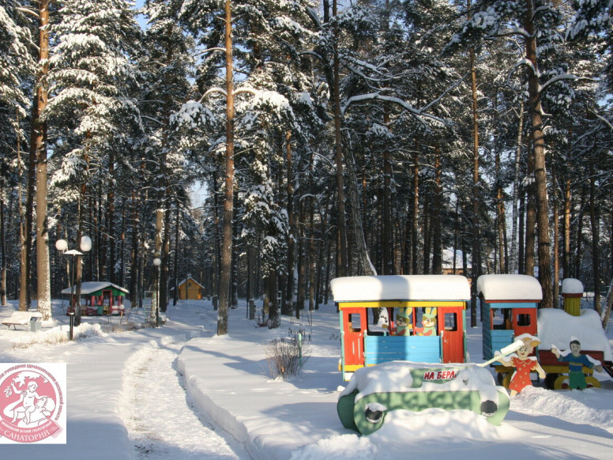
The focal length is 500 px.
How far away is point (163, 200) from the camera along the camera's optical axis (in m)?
27.2

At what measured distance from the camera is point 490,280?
10.6 meters

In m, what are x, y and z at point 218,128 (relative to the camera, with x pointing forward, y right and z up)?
(19.47, -3.40, 3.92)

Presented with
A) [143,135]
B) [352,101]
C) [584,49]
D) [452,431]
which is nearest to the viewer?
[452,431]

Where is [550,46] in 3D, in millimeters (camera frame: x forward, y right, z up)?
(15258, 7379, 5561)

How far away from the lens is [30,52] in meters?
23.4

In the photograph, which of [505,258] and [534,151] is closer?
[534,151]

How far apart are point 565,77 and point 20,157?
27.7 metres

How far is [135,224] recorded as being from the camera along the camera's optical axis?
34281 mm

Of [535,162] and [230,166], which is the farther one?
[230,166]

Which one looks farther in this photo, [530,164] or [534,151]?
[530,164]

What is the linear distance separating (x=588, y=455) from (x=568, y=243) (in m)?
29.5

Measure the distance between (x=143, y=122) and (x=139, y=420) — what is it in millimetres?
21652

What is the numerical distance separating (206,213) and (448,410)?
47.9 metres

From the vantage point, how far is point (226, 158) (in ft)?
61.3

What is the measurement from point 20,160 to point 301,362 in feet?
80.3

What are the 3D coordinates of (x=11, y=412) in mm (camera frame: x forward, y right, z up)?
(6672, -3906, -2421)

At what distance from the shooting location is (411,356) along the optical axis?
10.3 metres

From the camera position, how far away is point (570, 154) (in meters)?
25.1

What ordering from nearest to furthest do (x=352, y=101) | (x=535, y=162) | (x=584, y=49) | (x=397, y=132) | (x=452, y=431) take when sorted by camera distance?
(x=452, y=431)
(x=535, y=162)
(x=584, y=49)
(x=352, y=101)
(x=397, y=132)

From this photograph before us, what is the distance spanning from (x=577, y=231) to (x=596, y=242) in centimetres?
1118

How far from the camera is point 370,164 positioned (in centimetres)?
2908

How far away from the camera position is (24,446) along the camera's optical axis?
6.05 metres
